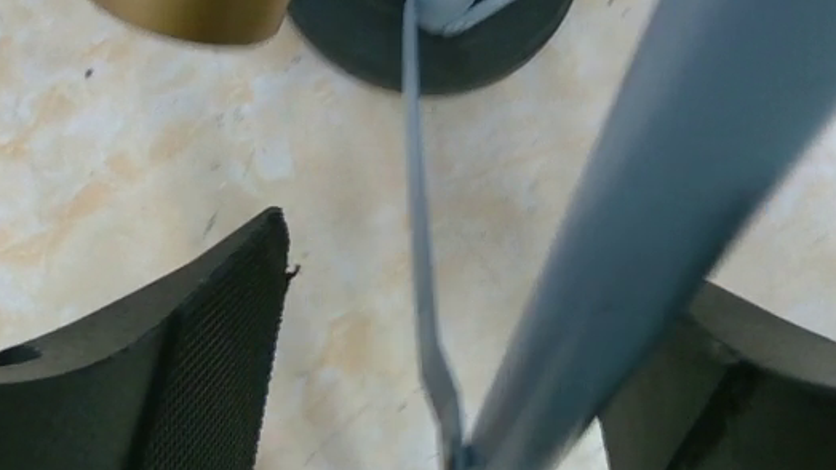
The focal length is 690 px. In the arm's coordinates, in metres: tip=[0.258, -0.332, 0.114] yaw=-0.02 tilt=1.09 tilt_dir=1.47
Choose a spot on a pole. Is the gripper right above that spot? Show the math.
Pole: pixel (723, 120)
Going straight down, the gripper lands at: (387, 248)
Error right in the picture: about 0.009 m
Error up in the picture: about 0.001 m
Picture right, in the arm's axes = (cos(yaw), sin(yaw)) = (cos(-0.02), sin(-0.02)) = (1.000, -0.020)
Picture up, in the arm's axes = (-sin(yaw), cos(yaw)) = (0.020, 1.000)
Move = error right * picture right + error up * picture up = 0.009 * (1.000, -0.020) + 0.001 * (0.020, 1.000) = (0.009, 0.001) m
Goal = tip + move = (0.258, -0.332) + (0.009, 0.001) = (0.267, -0.331) m
Length of the move = sqrt(0.009^2 + 0.001^2) = 0.009 m
Lined up (within 0.02 m)? 0.009 < 0.02, so yes
